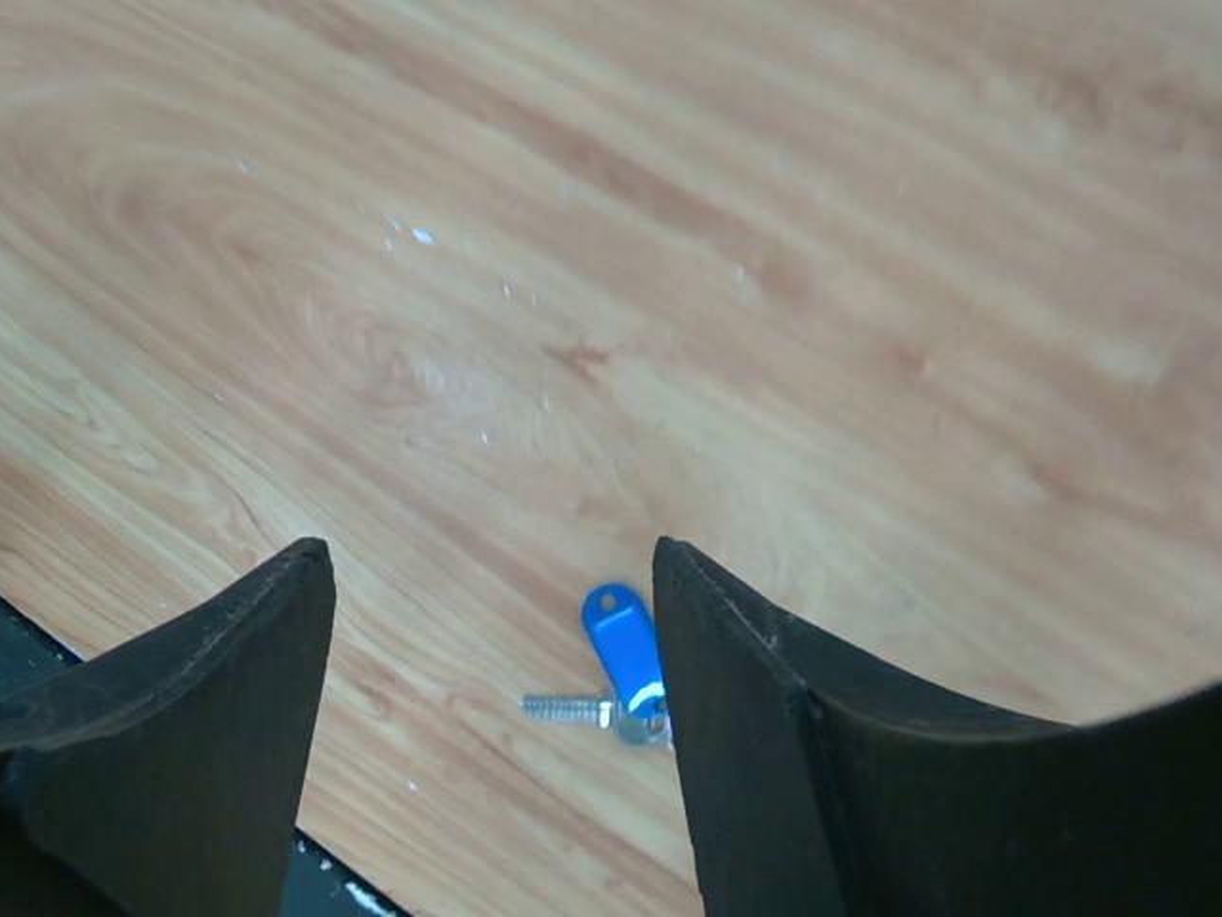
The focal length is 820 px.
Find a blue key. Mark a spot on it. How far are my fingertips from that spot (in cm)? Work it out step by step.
Where the fingertips would meet: at (461, 553), depth ≈ 14.9 cm
Blue key: at (617, 621), depth ≈ 28.3 cm
Ahead = object depth - fingertip depth = 28.3 - 14.9 = 13.4 cm
Right of the fingertips ≈ 4.9 cm
Down from the fingertips ≈ 4.0 cm
Straight-line distance = √(ahead² + right² + down²) = √(13.4² + 4.9² + 4.0²) = 14.8 cm
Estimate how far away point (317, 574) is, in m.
0.132
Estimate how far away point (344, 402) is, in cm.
30.7
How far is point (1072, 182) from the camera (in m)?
0.267
